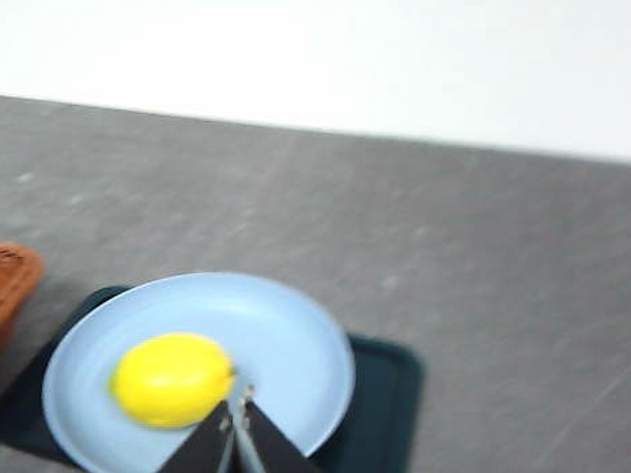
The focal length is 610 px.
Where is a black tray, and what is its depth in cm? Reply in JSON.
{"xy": [365, 457], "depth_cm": 37.9}
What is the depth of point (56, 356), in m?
0.412
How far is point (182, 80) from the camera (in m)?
0.777
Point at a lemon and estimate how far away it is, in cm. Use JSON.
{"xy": [174, 375], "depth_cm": 36.6}
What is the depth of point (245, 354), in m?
0.441
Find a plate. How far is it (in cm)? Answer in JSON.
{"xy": [286, 347], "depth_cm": 44.0}
